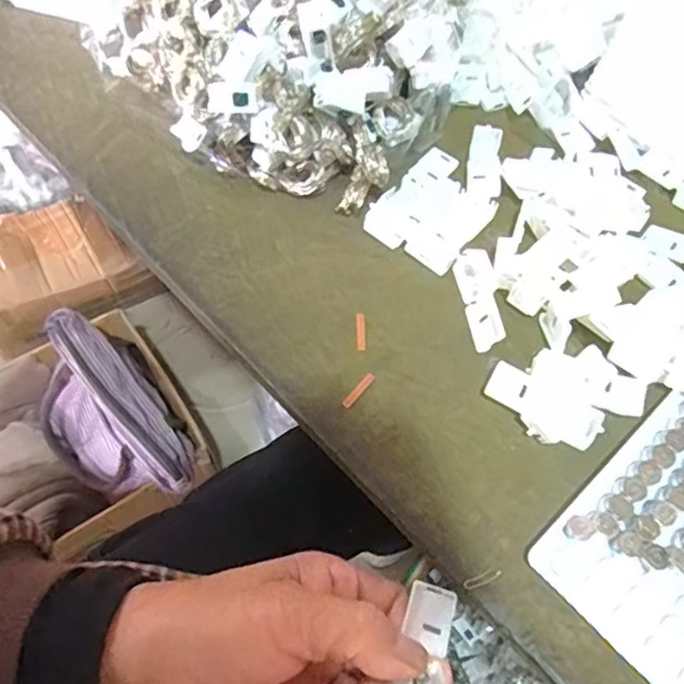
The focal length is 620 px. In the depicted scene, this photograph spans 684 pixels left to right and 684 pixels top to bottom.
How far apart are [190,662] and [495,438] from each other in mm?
165

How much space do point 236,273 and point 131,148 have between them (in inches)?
4.76

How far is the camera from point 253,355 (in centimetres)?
31.7

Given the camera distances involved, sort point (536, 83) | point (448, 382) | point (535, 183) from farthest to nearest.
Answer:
point (536, 83)
point (535, 183)
point (448, 382)

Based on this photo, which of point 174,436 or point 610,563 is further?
point 174,436

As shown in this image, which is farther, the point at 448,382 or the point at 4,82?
the point at 4,82

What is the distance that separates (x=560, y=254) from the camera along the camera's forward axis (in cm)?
32.9

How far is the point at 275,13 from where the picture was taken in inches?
13.72

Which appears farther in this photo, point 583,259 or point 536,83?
point 536,83

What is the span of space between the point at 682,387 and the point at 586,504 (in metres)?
0.081

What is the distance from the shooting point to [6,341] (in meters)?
1.025

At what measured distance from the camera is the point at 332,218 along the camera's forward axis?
363 mm

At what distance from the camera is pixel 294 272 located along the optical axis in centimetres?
34.4

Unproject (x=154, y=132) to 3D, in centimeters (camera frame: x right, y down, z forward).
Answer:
(-11.9, -13.3, 39.4)

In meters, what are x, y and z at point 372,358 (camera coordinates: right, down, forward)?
(0.016, 0.008, 0.318)

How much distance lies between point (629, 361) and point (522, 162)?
140 millimetres

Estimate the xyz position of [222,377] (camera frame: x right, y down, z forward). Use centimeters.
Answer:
(-20.8, 6.1, 107.6)

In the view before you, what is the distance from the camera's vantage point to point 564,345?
311 mm

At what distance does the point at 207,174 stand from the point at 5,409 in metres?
0.651

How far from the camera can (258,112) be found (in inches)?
12.85

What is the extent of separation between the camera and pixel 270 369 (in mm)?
314

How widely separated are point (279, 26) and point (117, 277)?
0.749 m

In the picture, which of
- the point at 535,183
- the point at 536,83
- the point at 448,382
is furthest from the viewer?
the point at 536,83
